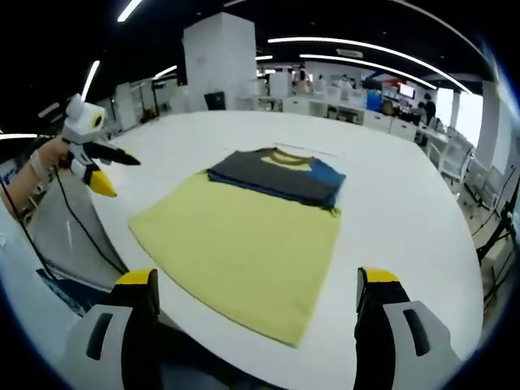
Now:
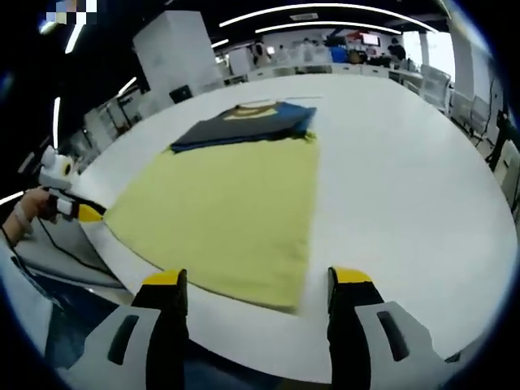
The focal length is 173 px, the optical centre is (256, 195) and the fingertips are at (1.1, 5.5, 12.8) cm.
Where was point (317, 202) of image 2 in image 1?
[327, 277]
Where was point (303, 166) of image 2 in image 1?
[324, 242]
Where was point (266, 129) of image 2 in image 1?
[301, 192]
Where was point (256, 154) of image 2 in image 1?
[285, 214]
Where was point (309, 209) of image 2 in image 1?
[321, 281]
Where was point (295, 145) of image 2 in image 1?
[321, 217]
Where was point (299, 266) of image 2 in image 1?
[305, 319]
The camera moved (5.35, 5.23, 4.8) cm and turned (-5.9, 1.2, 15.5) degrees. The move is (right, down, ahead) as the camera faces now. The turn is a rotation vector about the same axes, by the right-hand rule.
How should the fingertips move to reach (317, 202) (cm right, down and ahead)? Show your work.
In image 1: (327, 277)
Lens distortion: too large to triangulate
Estimated depth ≈ 16.2 cm
Right of the camera ≈ 6.0 cm
Down from the camera ≈ 0.7 cm
Offset = (right, down, depth) - fingertips = (6.0, 0.7, 16.2) - (1.1, 5.5, 12.8) = (4.9, -4.8, 3.4) cm
Between the fingers? no
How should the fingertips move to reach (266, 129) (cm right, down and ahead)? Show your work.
In image 1: (301, 192)
Lens distortion: too large to triangulate
Estimated depth ≈ 29.6 cm
Right of the camera ≈ 1.9 cm
Down from the camera ≈ -12.0 cm
Offset = (right, down, depth) - fingertips = (1.9, -12.0, 29.6) - (1.1, 5.5, 12.8) = (0.8, -17.5, 16.8) cm
Between the fingers? no
